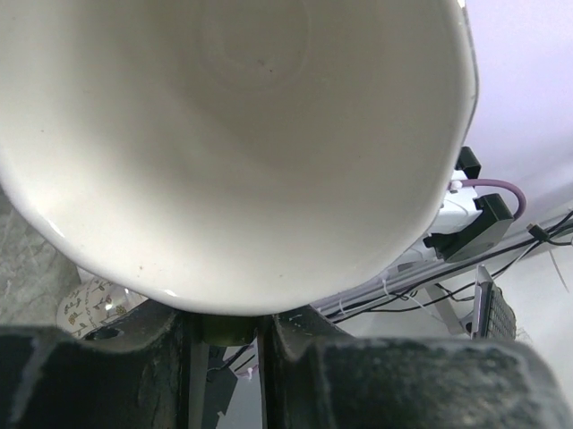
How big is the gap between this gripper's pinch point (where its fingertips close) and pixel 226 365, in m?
0.461

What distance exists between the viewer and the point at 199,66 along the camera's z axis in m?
0.113

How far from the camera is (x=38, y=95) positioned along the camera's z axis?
0.250ft

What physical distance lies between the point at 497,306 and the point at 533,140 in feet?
0.993

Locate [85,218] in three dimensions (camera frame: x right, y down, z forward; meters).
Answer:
(-0.044, 0.001, 0.081)

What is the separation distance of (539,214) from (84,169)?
0.863 metres

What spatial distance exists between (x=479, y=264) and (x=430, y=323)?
23.0 cm

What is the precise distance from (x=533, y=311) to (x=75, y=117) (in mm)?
1172

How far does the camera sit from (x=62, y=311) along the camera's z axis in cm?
38.5

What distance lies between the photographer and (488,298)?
69.8 cm

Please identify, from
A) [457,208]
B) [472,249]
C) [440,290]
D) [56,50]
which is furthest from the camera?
[440,290]

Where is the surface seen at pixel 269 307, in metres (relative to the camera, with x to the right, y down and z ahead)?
(-0.004, 0.021, 0.085)

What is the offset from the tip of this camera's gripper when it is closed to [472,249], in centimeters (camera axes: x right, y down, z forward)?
(22.9, 2.2, 30.8)

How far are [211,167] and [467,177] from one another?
0.391 m

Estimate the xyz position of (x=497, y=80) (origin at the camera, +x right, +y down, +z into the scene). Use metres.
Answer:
(0.338, -0.216, 0.653)

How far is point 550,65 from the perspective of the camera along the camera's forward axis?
634 mm

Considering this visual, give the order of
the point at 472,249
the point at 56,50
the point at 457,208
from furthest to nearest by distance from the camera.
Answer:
the point at 472,249 > the point at 457,208 > the point at 56,50

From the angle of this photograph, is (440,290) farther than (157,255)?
Yes

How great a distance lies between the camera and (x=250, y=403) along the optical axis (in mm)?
582

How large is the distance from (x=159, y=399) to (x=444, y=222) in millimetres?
392

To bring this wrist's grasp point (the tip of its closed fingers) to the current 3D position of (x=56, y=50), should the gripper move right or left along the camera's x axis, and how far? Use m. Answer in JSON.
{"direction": "left", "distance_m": 0.029}

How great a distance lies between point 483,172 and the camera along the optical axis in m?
0.758

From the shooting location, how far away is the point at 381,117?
0.301 ft

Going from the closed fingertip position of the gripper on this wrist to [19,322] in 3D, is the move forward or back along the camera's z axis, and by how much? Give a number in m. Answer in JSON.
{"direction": "forward", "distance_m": 0.204}

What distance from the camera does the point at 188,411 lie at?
0.078 m

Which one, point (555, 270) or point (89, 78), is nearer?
point (89, 78)

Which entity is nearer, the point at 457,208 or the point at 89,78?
the point at 89,78
